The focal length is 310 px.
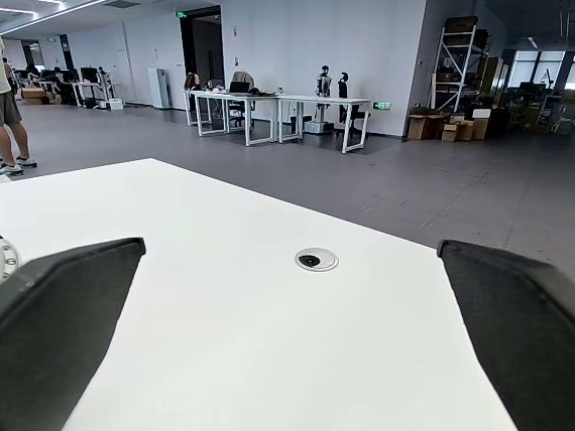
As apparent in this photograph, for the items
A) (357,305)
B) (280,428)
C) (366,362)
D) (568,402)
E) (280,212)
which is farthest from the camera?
(280,212)

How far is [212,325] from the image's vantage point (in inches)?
11.78

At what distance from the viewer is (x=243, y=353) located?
0.267 metres

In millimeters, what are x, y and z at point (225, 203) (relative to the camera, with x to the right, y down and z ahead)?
(-124, -23, 613)

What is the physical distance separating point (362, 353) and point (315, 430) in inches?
3.21

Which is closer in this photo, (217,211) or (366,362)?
(366,362)

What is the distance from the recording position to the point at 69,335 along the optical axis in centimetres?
6.4

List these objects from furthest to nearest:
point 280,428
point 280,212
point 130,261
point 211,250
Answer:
point 280,212 → point 211,250 → point 280,428 → point 130,261

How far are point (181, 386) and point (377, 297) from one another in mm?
216

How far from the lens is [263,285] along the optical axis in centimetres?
36.1

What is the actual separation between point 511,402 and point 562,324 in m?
0.024

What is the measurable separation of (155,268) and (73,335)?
1.162 feet

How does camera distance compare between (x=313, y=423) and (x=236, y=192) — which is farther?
(x=236, y=192)

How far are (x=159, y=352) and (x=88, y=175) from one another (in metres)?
0.700

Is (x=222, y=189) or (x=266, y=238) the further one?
(x=222, y=189)

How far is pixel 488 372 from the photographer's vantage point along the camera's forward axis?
0.073 metres

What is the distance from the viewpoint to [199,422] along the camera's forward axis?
210 millimetres

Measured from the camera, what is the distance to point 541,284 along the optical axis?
59 mm

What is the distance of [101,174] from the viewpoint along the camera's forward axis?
0.811 m

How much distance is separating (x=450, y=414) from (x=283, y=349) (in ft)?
0.445

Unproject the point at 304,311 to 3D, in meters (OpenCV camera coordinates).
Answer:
(0.018, 0.102, 0.319)

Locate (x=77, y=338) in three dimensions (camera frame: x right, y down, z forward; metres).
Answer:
(-0.046, 0.027, 0.067)

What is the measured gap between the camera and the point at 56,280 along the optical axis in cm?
6.2
